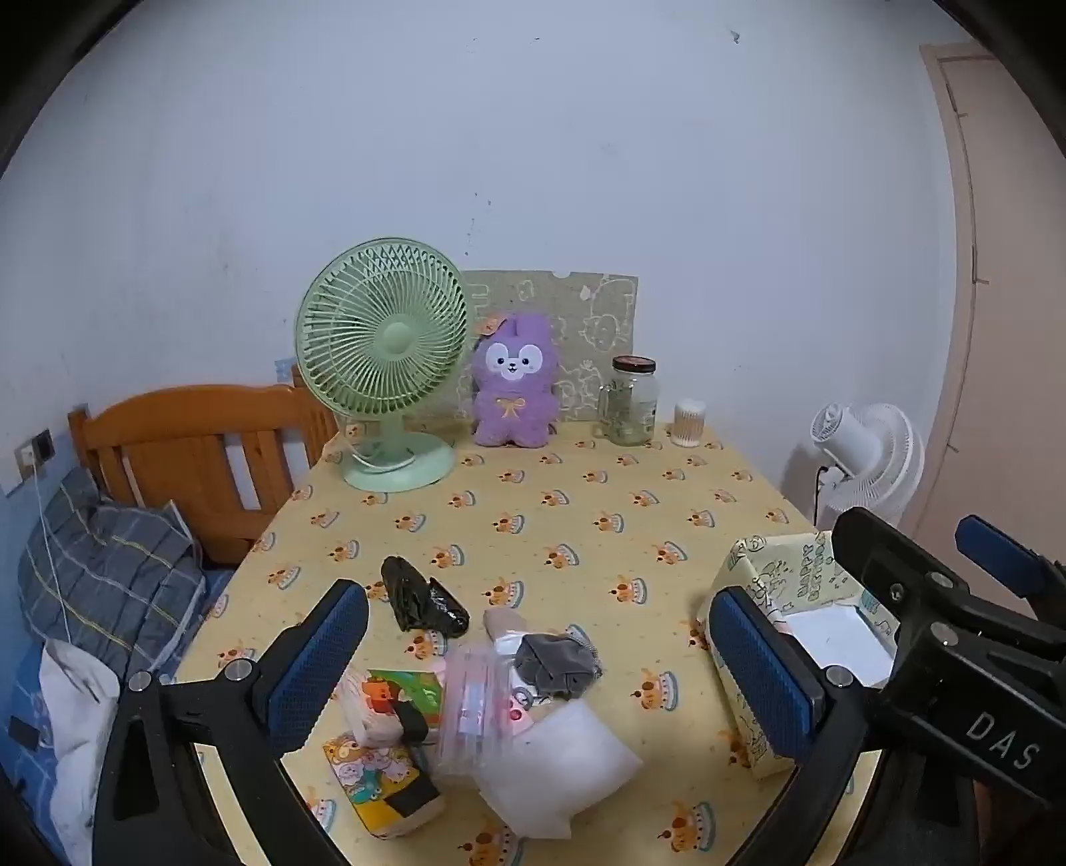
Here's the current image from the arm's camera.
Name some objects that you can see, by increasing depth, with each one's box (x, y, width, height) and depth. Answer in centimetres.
1. white foam sheet: [476, 699, 167, 140], 20.5 cm
2. gray cloth: [514, 634, 88, 64], 25.9 cm
3. white foam sheet: [784, 604, 109, 82], 26.5 cm
4. patterned storage box: [698, 532, 200, 246], 28.0 cm
5. black plastic bag: [381, 556, 89, 82], 34.7 cm
6. green electric fan: [296, 238, 174, 254], 42.0 cm
7. white electric fan: [811, 403, 113, 122], 63.1 cm
8. glass jar: [598, 355, 61, 91], 65.6 cm
9. purple plush toy: [472, 314, 87, 134], 68.1 cm
10. cotton swab container: [670, 398, 36, 50], 68.9 cm
11. gray cloth: [417, 270, 221, 150], 69.7 cm

